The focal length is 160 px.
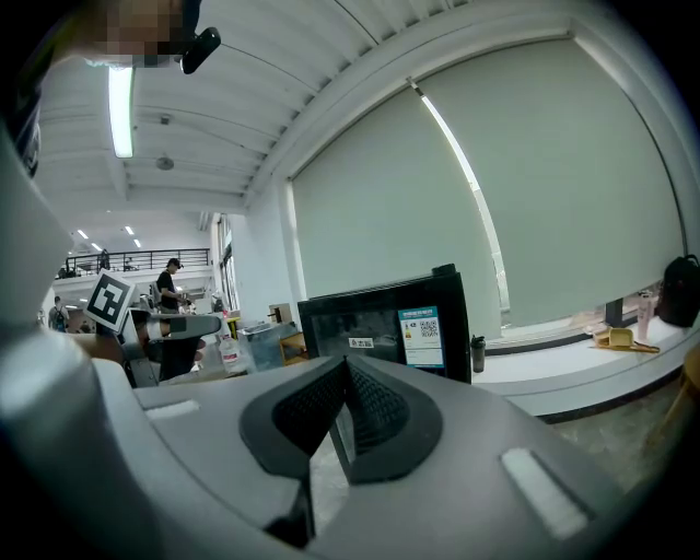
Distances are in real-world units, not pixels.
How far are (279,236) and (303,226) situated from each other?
30.2 centimetres

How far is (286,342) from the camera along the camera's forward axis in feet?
4.521

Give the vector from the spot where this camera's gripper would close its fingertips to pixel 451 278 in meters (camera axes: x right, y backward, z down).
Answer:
(0.166, -0.123, -0.049)

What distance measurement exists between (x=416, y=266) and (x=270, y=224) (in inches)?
69.16

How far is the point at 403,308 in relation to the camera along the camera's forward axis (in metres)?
0.277

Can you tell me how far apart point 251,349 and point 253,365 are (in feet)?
0.605

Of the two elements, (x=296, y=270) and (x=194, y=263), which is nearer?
(x=296, y=270)

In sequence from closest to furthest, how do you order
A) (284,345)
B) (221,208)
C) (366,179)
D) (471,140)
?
(471,140) → (366,179) → (284,345) → (221,208)

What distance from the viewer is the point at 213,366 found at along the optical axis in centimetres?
187.6

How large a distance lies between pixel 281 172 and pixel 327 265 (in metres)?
1.354

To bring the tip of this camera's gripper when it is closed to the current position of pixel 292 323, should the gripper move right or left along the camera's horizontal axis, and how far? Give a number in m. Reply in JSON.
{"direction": "left", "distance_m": 0.554}

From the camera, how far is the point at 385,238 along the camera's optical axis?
48.02 inches

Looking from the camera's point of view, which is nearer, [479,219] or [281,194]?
[479,219]

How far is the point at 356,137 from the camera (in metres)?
1.280

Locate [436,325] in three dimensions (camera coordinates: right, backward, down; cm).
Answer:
(14.5, -24.4, 8.1)

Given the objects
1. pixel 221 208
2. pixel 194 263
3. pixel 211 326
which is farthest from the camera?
pixel 194 263

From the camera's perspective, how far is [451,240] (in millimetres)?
940

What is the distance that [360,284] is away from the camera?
1.391 m

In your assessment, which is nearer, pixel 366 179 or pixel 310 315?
pixel 310 315

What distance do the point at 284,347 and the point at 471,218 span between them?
1.830m

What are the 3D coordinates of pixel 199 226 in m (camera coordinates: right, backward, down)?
(-6.130, -5.396, -2.018)

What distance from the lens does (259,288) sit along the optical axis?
228.0cm

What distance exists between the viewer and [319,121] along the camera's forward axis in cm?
128.5

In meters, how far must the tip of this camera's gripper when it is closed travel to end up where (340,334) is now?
0.269

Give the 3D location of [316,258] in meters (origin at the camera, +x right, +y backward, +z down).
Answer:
(-0.318, -1.700, -0.175)

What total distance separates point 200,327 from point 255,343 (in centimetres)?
139.8

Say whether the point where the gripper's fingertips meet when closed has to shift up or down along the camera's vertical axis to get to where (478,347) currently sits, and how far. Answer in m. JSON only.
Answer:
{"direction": "down", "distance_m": 0.359}
